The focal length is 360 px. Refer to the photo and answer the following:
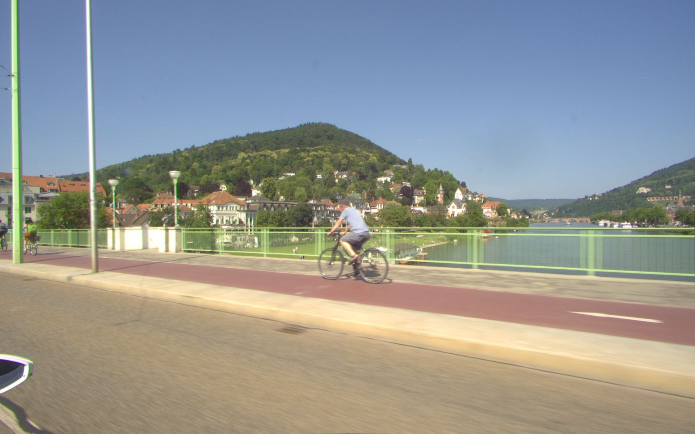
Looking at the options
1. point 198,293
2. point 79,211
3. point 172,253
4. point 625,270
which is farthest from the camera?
point 79,211

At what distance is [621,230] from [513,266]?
229cm

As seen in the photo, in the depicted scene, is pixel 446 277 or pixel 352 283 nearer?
pixel 352 283

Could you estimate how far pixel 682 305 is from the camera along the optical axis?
17.8 feet

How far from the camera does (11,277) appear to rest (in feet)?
35.3

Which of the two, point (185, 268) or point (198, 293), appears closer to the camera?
point (198, 293)

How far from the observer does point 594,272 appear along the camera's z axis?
786cm

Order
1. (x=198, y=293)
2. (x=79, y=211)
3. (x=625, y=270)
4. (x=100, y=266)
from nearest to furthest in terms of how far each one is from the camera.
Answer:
(x=198, y=293), (x=625, y=270), (x=100, y=266), (x=79, y=211)

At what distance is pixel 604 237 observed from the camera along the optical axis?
7.75m

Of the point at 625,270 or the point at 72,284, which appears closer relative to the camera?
the point at 625,270

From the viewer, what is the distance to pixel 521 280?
7733 mm

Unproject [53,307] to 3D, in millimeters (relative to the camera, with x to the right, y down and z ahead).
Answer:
(-5537, 1507, 6671)

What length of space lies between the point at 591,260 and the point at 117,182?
2066 cm

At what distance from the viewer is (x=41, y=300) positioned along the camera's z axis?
7297mm

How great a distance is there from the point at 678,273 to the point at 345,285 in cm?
656

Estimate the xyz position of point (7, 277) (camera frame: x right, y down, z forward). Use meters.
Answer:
(-10.26, 1.56, 10.71)

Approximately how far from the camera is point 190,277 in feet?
28.8

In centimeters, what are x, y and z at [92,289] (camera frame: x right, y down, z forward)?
(-606, 151, 843)

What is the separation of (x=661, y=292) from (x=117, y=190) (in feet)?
71.7

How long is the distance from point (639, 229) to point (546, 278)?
2.03m

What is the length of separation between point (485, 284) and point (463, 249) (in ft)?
7.05

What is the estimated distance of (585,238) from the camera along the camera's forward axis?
789cm

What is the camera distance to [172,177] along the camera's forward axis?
615 inches
